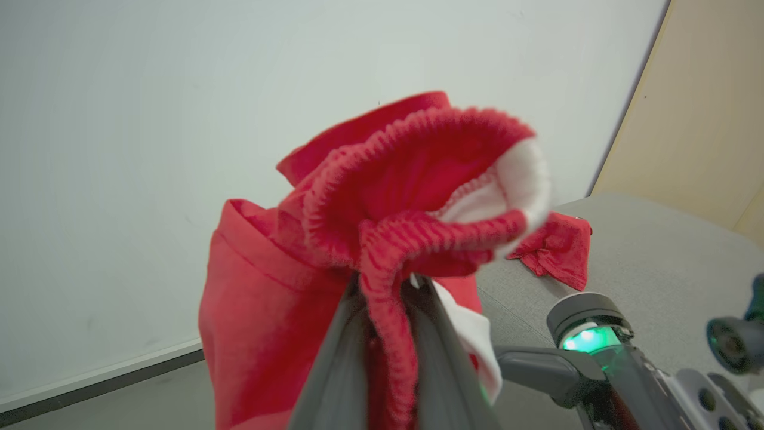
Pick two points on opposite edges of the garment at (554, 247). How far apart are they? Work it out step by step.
True span ≈ 11.2 cm
Opposite edges: (545, 274), (566, 215)
Span in the image = √((566 - 545)² + (274 - 215)²) = 63 px
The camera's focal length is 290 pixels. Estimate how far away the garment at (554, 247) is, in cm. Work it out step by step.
Depth = focal length × true span / span in the image = 290 × 11.2 / 63 = 51.6 cm
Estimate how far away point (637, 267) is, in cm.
56.6
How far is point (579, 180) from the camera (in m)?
1.436
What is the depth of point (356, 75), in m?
0.613
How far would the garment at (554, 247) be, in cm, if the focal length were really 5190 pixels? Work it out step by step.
Depth = focal length × true span / span in the image = 5190 × 11.2 / 63 = 922.7 cm
